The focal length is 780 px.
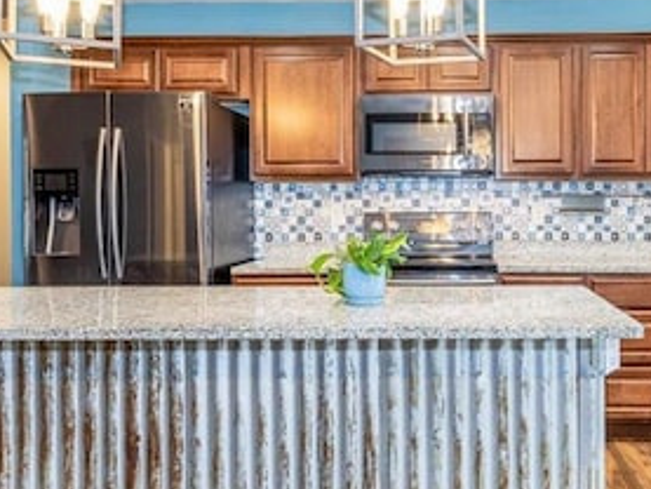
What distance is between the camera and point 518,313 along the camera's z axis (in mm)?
2111

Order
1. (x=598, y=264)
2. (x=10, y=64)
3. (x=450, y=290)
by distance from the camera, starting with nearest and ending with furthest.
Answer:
1. (x=450, y=290)
2. (x=598, y=264)
3. (x=10, y=64)

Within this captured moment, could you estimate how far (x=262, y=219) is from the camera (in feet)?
15.6

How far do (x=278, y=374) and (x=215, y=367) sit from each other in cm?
18

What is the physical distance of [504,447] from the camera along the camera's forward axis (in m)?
2.20

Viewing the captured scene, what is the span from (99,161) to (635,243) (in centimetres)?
300

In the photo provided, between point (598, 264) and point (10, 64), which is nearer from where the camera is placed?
point (598, 264)

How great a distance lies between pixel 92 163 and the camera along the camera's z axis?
13.0ft

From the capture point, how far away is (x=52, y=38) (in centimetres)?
237

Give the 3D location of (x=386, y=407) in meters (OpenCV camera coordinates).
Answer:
(0.18, 0.47, 2.25)

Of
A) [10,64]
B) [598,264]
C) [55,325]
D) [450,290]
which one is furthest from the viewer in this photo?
[10,64]

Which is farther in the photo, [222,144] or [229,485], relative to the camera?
[222,144]

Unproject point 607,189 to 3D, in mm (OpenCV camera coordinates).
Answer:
(1675, -328, 4448)

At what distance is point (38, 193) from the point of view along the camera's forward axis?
13.2 ft

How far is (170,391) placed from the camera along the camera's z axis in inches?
91.2

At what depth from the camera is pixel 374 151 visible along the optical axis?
14.2 ft

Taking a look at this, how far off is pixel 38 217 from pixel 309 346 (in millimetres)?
2278

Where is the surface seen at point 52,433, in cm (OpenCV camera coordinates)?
(-77, 54, 236)

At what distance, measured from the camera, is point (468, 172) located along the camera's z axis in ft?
14.0

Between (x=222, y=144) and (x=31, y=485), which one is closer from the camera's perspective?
(x=31, y=485)

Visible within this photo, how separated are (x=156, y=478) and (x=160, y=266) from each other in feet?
5.76

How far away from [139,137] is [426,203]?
1.68 meters

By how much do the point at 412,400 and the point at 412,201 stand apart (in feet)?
8.18
